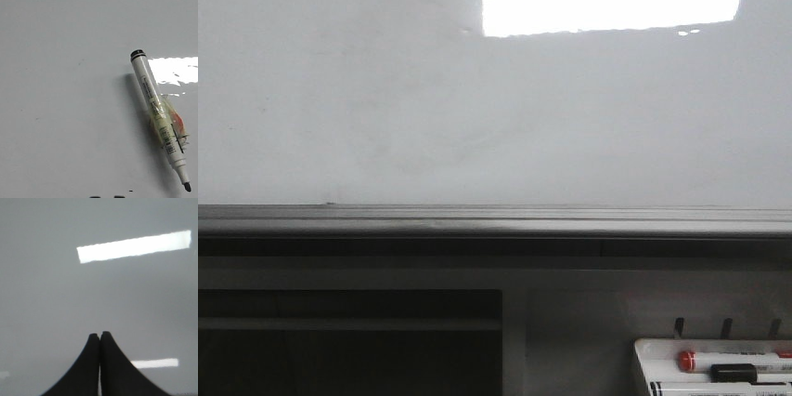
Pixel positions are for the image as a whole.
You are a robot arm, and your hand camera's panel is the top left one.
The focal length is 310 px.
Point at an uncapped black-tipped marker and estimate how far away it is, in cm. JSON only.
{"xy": [158, 118], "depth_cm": 26.9}
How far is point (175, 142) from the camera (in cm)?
26.1
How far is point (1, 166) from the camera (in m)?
0.279
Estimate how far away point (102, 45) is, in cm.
32.1
